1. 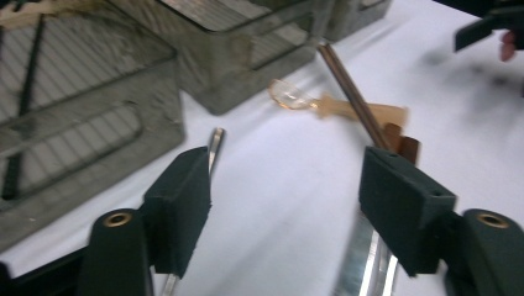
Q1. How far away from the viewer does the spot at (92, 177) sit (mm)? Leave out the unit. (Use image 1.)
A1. 162

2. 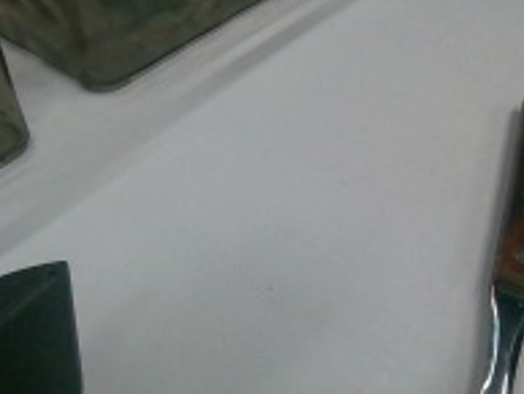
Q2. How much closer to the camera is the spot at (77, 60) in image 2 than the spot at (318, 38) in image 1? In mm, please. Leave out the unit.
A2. 52

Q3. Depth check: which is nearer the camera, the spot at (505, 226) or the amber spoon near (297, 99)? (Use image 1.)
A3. spot at (505, 226)

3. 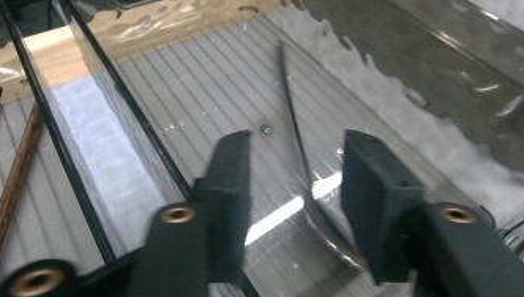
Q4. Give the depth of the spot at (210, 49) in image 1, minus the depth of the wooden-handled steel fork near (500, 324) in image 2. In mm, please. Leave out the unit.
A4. 27

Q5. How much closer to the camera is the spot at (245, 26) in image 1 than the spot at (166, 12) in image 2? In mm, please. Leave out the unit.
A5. 49

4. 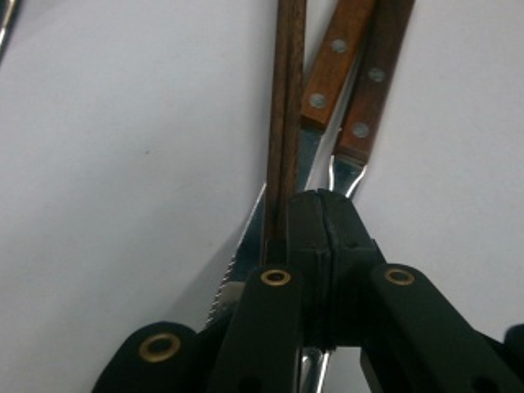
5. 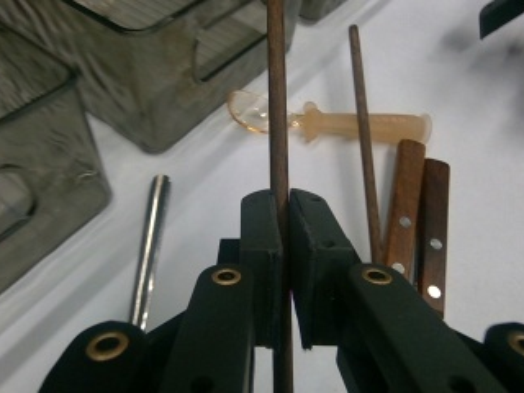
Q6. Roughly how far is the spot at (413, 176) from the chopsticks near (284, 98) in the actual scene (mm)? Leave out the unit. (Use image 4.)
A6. 57

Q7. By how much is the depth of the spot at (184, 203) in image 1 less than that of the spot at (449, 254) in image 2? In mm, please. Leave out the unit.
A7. 108

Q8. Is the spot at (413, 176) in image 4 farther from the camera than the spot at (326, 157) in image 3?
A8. No.

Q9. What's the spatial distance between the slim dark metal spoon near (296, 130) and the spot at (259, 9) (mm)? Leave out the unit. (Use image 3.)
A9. 137

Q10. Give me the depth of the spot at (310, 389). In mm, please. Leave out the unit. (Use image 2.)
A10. 149

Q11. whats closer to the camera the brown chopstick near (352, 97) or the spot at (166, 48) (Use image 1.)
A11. spot at (166, 48)

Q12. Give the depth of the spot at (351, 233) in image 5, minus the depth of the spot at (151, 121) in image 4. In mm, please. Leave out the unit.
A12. 62

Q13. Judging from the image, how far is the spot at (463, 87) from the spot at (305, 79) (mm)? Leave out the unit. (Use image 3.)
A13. 107

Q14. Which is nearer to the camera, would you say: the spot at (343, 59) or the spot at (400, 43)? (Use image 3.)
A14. spot at (400, 43)

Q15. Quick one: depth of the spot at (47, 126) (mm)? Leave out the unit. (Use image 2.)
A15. 219

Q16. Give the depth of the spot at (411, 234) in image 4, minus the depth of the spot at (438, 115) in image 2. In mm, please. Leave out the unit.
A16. -107

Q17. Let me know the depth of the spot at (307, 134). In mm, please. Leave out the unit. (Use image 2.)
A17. 219

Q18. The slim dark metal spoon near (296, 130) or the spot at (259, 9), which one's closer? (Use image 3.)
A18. slim dark metal spoon near (296, 130)

